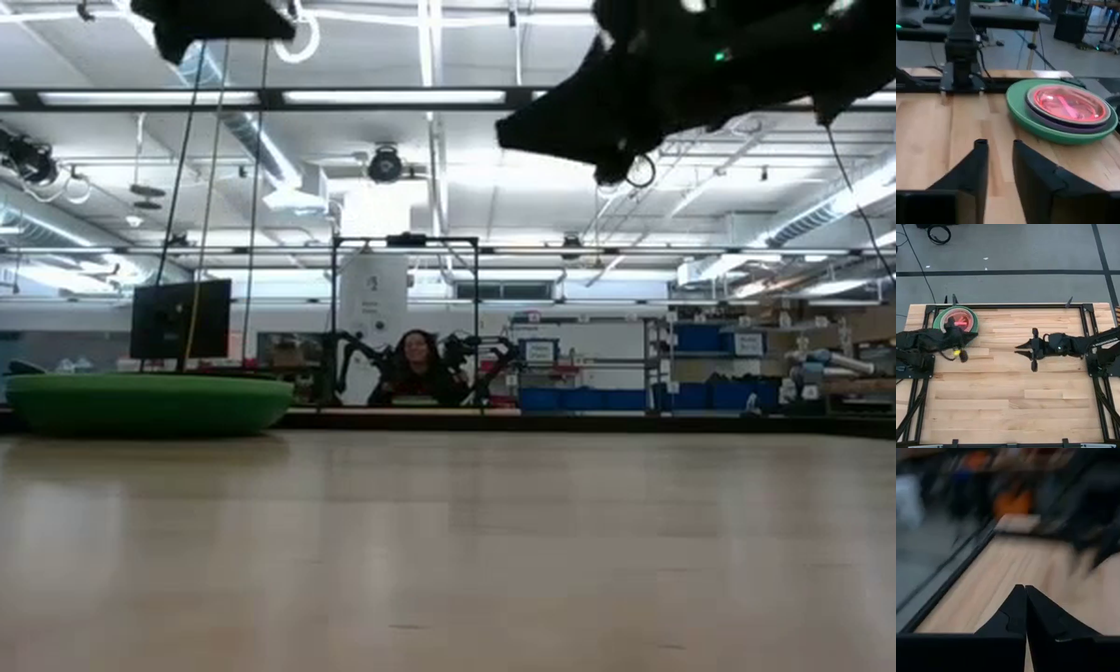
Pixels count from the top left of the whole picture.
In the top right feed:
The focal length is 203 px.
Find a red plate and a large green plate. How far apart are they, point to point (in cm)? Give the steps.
Red plate: at (1067, 102), depth ≈ 47.2 cm
Large green plate: at (1059, 134), depth ≈ 38.0 cm
Difference across the image ≈ 8.5 cm
Depth difference = 47.2 - 38.0 = 9.2 cm
Total distance = sqrt(difference across the image^2 + depth difference^2) = sqrt(8.5^2 + 9.2^2) = 12.5 cm
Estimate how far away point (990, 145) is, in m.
0.410
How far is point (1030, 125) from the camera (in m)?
0.406
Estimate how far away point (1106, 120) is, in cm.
41.3
